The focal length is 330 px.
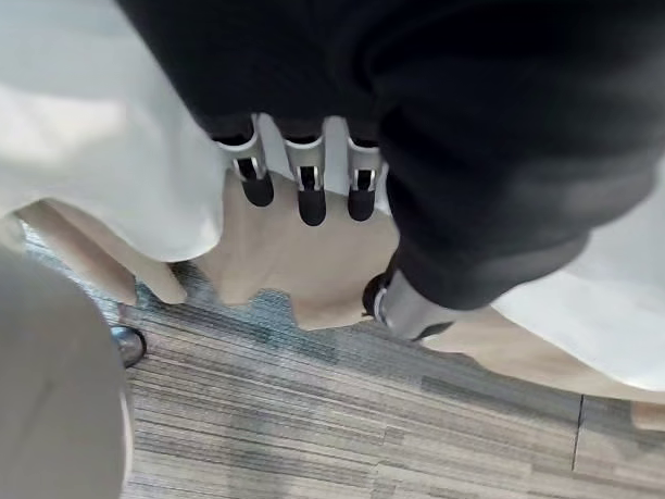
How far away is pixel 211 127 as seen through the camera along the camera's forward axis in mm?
105

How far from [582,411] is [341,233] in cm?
86.8

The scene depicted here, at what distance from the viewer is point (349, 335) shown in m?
0.57

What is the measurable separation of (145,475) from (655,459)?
1.17 meters

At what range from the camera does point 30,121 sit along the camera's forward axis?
0.12 metres

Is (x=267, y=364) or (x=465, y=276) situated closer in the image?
(x=465, y=276)

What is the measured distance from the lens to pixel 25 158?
129 millimetres

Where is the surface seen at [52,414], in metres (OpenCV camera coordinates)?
(-0.130, 0.077, 0.152)

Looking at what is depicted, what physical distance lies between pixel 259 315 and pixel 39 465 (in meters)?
0.38

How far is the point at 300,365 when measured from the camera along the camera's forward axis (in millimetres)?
531

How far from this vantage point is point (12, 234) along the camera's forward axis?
203 mm

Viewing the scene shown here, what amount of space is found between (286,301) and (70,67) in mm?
451

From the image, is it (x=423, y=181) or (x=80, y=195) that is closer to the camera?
(x=423, y=181)

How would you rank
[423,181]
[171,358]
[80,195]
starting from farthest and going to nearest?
[171,358], [80,195], [423,181]

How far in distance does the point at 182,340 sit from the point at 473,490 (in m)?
0.60

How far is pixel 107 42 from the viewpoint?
0.11 meters

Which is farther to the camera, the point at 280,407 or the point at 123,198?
the point at 280,407

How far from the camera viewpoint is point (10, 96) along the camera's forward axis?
0.12m

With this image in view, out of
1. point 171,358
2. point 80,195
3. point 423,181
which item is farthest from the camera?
point 171,358

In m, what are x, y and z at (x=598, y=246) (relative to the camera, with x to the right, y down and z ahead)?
(0.109, -0.001, 0.132)

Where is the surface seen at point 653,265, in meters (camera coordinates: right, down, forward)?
(0.129, 0.007, 0.127)

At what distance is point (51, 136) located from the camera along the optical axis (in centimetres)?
12.7

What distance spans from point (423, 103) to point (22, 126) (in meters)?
0.15
